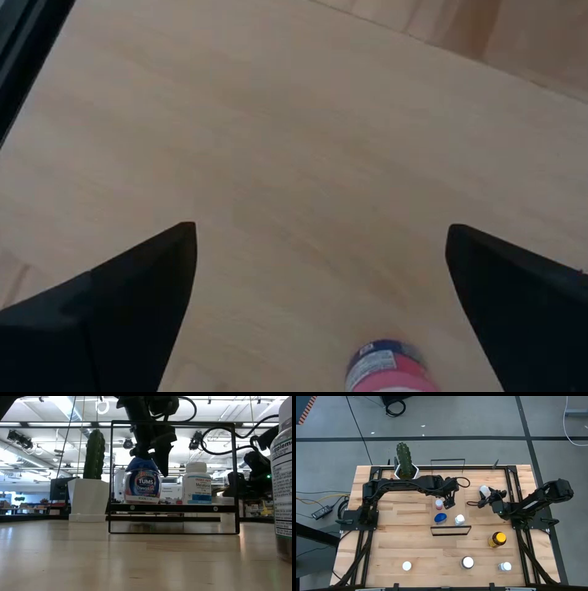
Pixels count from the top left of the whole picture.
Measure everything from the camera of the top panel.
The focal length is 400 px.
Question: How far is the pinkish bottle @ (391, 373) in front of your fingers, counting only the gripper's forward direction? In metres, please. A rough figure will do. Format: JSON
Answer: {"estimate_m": 0.01}

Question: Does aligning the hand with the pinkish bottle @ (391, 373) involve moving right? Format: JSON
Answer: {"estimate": true}

